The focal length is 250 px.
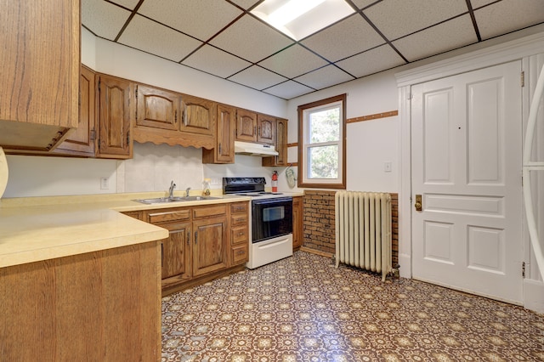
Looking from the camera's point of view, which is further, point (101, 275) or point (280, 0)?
point (280, 0)

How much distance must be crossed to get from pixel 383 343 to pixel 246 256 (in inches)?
67.1

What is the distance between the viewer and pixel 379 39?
2.32 m

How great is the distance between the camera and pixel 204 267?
103 inches

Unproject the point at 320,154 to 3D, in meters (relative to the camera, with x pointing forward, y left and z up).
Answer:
(3.71, -0.72, 0.39)

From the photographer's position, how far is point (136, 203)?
231 centimetres

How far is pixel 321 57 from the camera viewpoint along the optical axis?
2.66 m

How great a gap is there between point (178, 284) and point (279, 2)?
263cm

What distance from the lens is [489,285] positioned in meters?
2.32

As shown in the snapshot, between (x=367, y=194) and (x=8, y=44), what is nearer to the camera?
(x=8, y=44)

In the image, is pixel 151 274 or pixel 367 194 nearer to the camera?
pixel 151 274

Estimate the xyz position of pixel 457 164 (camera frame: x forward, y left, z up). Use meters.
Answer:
(2.48, -1.83, 0.16)

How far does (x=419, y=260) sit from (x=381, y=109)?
177 centimetres

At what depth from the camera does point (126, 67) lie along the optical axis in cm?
246

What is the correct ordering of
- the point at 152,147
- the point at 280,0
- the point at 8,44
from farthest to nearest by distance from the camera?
the point at 152,147 > the point at 280,0 > the point at 8,44

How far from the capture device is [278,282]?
8.77 ft

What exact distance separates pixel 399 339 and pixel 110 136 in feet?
9.35

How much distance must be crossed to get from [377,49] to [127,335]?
2924 millimetres

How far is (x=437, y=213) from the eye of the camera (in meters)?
2.61

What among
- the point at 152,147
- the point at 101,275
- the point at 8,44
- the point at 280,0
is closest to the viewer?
the point at 8,44

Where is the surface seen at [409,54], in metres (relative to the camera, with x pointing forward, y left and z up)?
(2.62, -1.43, 1.31)

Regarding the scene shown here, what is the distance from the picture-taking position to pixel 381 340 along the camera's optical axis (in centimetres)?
173

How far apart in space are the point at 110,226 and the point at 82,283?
1.03ft
